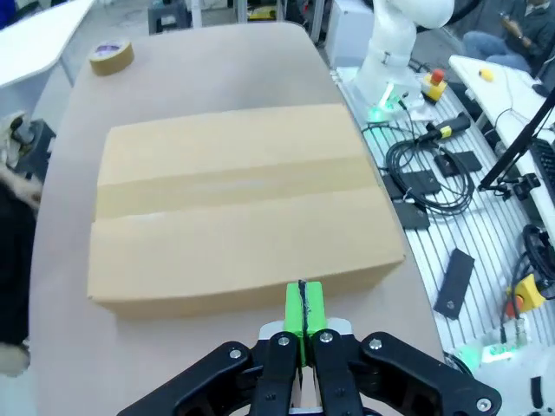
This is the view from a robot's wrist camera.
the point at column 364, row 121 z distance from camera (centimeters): 79
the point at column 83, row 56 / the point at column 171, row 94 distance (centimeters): 238
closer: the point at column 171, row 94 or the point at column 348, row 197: point at column 348, row 197
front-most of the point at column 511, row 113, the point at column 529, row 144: point at column 529, row 144
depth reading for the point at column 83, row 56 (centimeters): 214
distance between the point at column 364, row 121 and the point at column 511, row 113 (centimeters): 55
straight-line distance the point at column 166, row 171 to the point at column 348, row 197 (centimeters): 22
